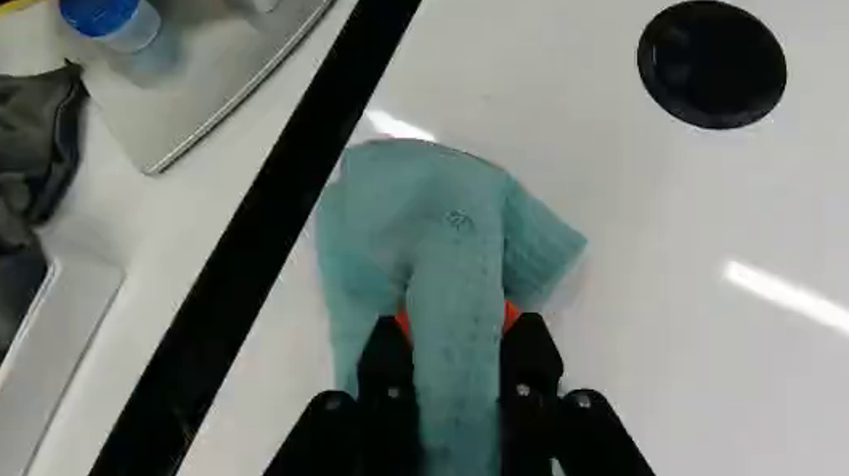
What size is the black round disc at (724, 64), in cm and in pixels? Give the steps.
Actual size ≈ 9.0 cm
Edges: (637, 64), (785, 64)
Size in pixels = 785 - 637 = 148 px
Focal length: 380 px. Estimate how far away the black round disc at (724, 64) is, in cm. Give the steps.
Depth = focal length × actual size / size in pixels = 380 × 9.0 / 148 = 23.1 cm
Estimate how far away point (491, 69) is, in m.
0.24
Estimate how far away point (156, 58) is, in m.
0.30
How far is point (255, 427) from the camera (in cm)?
19.8
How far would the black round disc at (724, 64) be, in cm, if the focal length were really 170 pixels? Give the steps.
Depth = focal length × actual size / size in pixels = 170 × 9.0 / 148 = 10.3 cm
